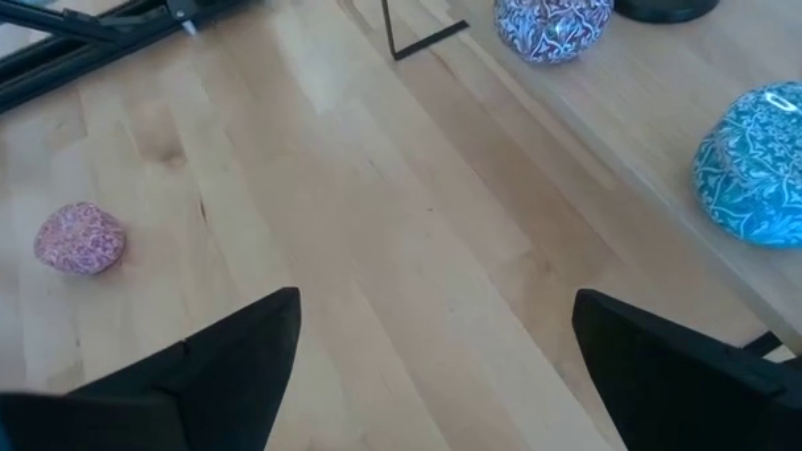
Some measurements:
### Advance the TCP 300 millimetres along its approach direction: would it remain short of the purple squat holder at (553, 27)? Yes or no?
No

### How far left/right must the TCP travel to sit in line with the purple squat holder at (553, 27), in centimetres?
6.5 centimetres to the right

